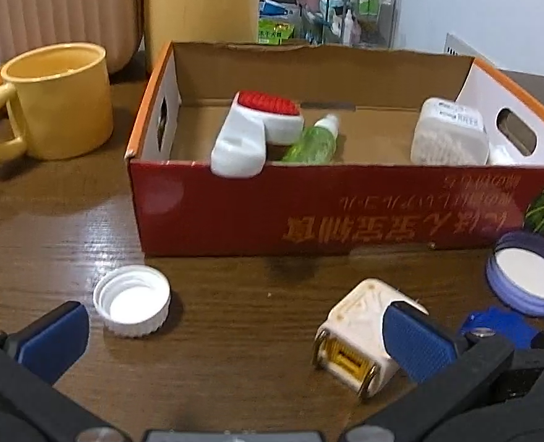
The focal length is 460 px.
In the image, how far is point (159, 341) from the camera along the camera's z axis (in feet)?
0.76

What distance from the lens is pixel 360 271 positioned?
0.28m

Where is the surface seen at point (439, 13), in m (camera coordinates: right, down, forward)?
(0.639, -0.756, 1.520)

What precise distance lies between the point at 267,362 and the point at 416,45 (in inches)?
72.03

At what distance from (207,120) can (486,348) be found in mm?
376

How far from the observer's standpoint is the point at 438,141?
0.36 meters

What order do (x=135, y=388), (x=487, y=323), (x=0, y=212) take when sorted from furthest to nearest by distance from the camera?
(x=0, y=212) → (x=487, y=323) → (x=135, y=388)

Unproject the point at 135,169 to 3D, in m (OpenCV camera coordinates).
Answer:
(-0.072, -0.027, 0.236)

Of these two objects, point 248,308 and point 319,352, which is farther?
point 248,308

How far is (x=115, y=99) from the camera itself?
0.47 metres

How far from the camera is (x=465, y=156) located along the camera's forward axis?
0.36 meters

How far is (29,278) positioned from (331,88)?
1.105ft

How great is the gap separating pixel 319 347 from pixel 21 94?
11.57 inches

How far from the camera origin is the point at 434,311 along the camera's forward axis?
0.26 metres

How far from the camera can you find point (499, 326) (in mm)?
230

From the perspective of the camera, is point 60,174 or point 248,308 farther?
point 60,174

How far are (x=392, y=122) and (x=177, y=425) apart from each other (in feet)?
1.20

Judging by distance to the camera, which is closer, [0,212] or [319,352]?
[319,352]

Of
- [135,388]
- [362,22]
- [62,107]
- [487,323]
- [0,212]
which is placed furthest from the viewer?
[362,22]

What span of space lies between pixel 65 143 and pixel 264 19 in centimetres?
257.4

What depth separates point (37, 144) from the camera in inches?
13.83

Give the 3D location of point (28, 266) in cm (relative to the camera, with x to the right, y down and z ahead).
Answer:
(-15.3, 3.1, 26.4)

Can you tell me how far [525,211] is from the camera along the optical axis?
286mm
